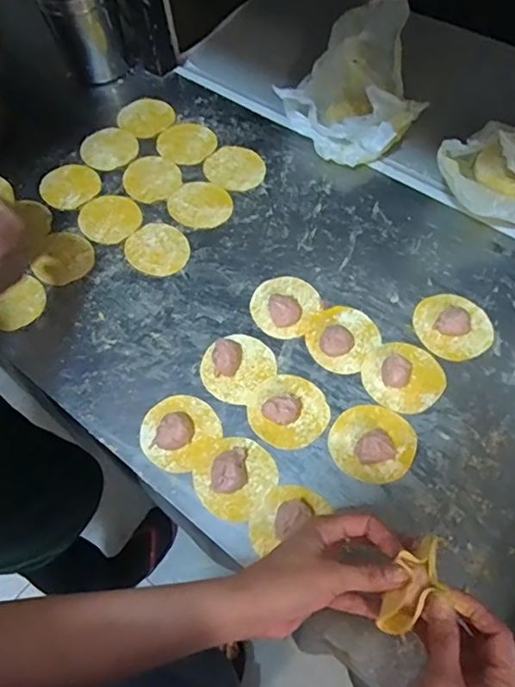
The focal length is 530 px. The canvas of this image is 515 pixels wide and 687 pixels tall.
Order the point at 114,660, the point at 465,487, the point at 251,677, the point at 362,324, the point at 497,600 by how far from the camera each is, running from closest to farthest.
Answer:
the point at 114,660
the point at 497,600
the point at 465,487
the point at 362,324
the point at 251,677

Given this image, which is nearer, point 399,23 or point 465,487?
point 465,487

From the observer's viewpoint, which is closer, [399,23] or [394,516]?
[394,516]

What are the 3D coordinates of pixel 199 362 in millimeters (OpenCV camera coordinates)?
(-64, 20, 586)

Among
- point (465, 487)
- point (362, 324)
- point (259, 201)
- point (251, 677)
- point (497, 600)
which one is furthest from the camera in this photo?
point (251, 677)

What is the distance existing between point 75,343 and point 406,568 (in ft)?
1.38

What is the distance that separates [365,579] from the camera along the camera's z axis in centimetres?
37.4

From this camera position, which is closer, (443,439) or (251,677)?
(443,439)

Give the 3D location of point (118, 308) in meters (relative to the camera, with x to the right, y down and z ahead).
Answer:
(-0.163, -0.041, 0.627)

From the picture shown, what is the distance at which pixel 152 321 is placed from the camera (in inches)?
24.29

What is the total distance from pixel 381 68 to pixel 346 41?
0.06m

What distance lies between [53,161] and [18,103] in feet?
0.31

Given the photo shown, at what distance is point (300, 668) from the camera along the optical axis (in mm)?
1132

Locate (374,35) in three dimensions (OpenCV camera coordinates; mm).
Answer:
(157, -414, 718)

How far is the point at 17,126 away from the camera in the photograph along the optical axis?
2.548 ft

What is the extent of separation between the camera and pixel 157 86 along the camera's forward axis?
805 millimetres

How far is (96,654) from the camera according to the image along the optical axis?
0.33 metres

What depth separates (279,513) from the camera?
1.635 ft

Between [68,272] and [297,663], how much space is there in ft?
3.14

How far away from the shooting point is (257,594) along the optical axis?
358 mm

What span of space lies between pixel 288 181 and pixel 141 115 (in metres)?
0.25

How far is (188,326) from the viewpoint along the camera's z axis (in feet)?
2.00

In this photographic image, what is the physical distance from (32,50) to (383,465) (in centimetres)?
68.6
